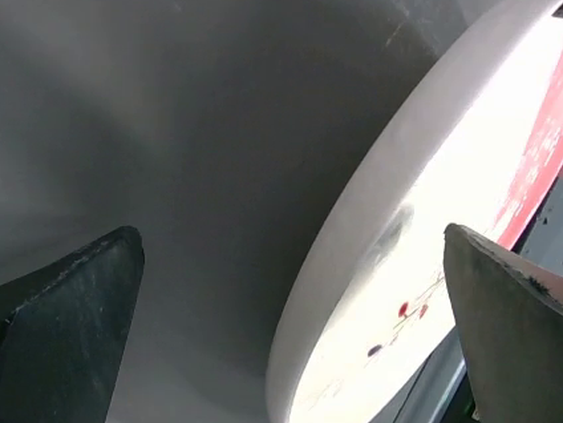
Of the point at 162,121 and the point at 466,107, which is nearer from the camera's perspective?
the point at 466,107

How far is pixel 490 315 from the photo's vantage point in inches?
4.50

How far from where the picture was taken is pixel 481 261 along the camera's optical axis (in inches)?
4.69

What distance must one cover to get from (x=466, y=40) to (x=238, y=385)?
5.85 inches

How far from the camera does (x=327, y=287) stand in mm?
123

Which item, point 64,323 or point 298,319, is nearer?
point 64,323

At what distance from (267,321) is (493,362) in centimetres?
10.6

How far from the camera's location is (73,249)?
0.149m

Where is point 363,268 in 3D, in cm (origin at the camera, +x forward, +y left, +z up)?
(12.0, -1.9, -1.3)

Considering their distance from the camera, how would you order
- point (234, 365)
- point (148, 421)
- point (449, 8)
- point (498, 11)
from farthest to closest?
point (449, 8) → point (234, 365) → point (148, 421) → point (498, 11)

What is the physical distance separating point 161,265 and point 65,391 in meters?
0.068

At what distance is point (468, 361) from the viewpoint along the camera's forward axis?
0.130m

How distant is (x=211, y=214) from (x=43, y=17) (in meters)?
0.079

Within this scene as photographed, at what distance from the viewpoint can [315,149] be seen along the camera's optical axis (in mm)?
201

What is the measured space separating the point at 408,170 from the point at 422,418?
256 mm

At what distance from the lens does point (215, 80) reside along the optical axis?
16.4cm

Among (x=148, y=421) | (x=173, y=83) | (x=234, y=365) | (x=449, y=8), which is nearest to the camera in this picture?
(x=173, y=83)

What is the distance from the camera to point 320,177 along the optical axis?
20.6 cm

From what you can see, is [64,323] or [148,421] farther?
[148,421]

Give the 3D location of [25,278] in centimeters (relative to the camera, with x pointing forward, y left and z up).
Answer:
(10.5, 5.1, -1.3)

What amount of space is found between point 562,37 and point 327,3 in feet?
0.273

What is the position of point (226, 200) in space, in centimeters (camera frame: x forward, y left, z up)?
(17.9, 1.9, 0.4)

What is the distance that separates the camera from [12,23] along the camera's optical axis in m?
0.123
